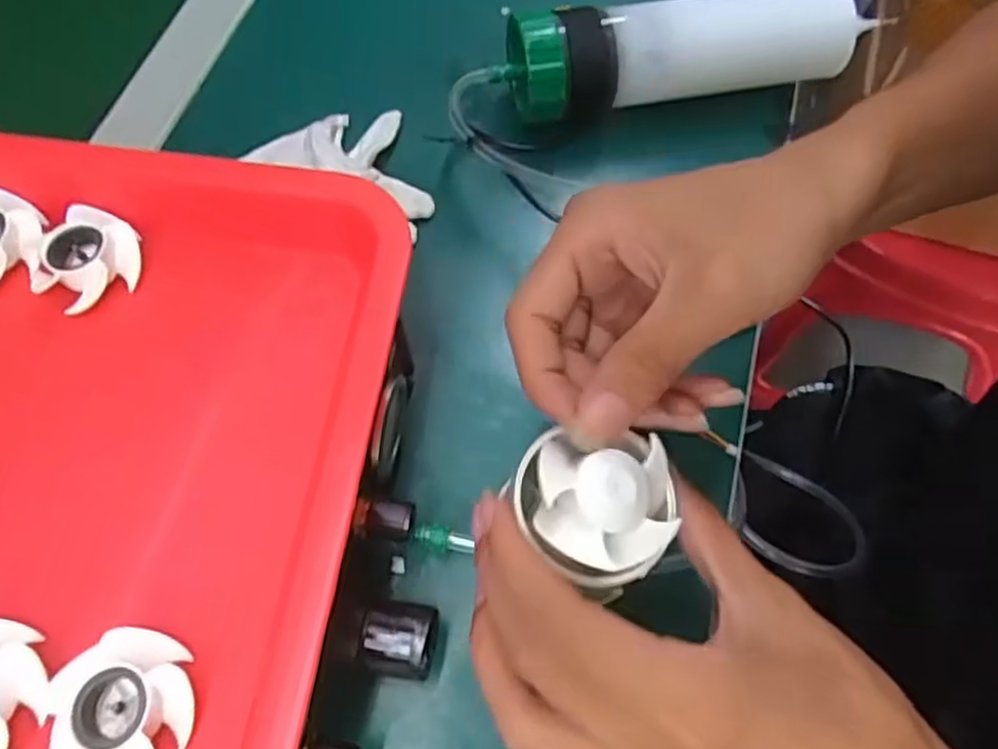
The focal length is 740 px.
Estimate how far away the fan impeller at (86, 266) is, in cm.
30.5
